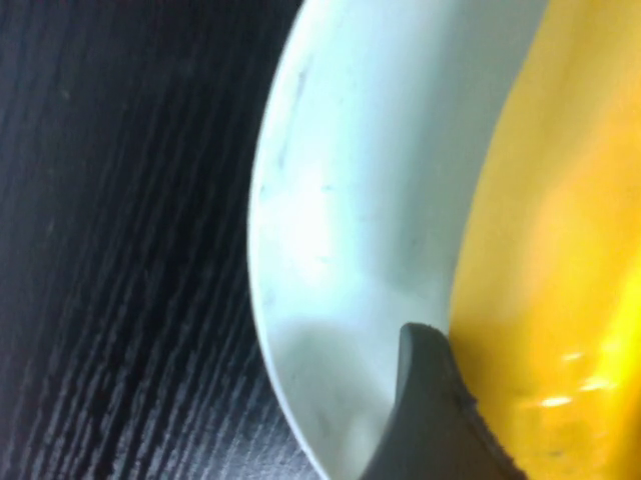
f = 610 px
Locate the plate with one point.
(341, 201)
